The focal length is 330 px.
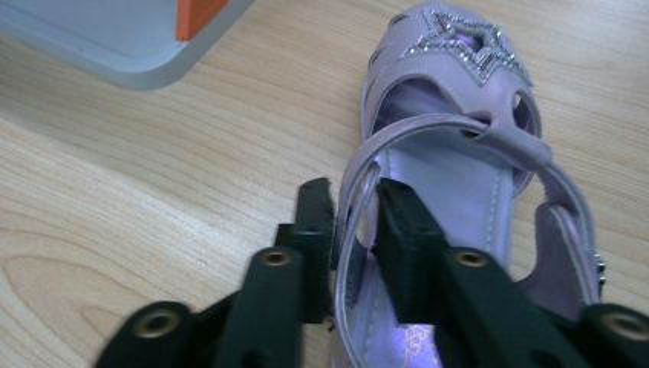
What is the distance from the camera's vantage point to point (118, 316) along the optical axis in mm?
119

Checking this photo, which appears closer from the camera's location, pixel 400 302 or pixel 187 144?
pixel 400 302

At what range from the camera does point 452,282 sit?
0.202ft

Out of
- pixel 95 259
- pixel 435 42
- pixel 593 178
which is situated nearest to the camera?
pixel 435 42

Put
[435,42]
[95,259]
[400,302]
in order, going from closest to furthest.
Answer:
[400,302], [435,42], [95,259]

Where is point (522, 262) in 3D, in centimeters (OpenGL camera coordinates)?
(7.7, -3.1, -12.9)

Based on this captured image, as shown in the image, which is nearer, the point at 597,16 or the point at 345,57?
the point at 345,57

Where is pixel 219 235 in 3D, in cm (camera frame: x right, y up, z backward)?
(-4.2, -2.1, -13.4)

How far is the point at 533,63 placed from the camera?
18.3 cm

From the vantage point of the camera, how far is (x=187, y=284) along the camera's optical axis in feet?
0.409

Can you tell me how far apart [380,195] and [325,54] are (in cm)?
11.7

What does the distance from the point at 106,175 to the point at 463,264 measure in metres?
0.147

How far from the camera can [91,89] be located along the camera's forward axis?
166 mm

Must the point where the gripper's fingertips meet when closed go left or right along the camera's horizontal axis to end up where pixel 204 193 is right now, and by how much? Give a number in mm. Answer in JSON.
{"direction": "left", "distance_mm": 60}

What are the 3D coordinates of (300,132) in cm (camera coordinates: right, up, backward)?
(-1.1, 2.4, -15.7)

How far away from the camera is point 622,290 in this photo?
130mm

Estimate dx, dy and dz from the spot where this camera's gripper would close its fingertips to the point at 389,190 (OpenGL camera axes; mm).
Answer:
(9, 5, 22)

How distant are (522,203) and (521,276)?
3.9cm

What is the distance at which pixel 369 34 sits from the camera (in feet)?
0.621

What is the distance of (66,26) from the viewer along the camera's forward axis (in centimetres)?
17.4

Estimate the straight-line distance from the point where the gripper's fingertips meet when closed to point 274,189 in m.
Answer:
0.043

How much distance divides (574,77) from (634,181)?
63 millimetres

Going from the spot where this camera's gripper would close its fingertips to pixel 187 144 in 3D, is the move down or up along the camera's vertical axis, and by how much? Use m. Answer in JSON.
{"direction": "up", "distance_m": 0.024}

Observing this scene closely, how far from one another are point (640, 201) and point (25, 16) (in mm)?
316

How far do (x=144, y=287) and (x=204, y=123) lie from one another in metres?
0.076

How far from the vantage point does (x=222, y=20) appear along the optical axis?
0.182 metres

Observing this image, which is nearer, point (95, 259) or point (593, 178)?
point (95, 259)
